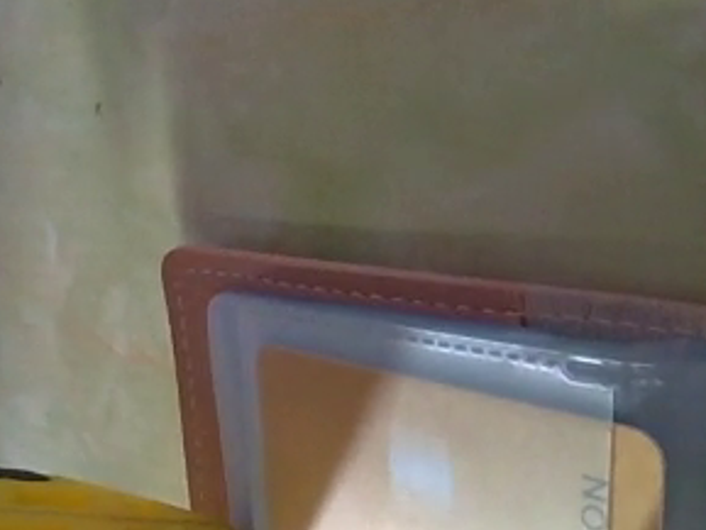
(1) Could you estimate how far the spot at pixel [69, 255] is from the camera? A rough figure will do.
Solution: About 16 cm.
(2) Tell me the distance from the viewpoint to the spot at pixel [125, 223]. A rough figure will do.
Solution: 15 cm.
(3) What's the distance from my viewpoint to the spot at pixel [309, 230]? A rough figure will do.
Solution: That's 12 cm.
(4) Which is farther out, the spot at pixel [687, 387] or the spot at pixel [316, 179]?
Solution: I think the spot at pixel [316, 179].
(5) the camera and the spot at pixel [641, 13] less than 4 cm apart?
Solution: No.
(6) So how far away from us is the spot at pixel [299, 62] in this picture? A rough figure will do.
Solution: Its depth is about 12 cm.
